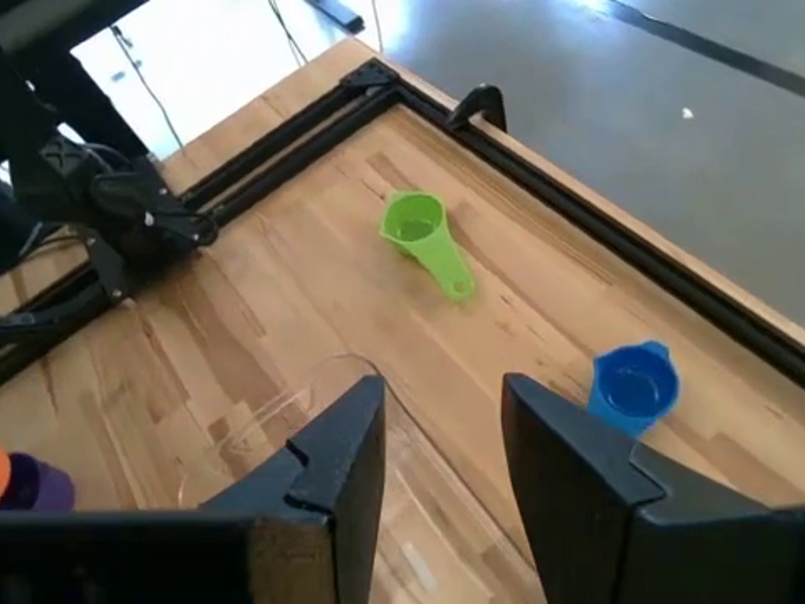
lateral correction for the dark blue cup at (634, 378) = Right.
the dark blue cup at (634, 378) depth (from camera) = 17.0 in.
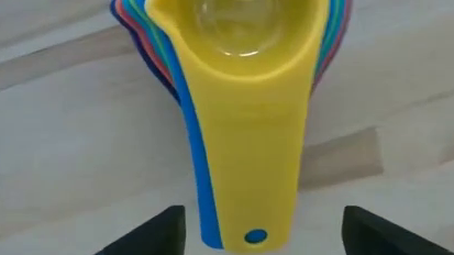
the yellow top cup depth (from camera) = 4.7 in.
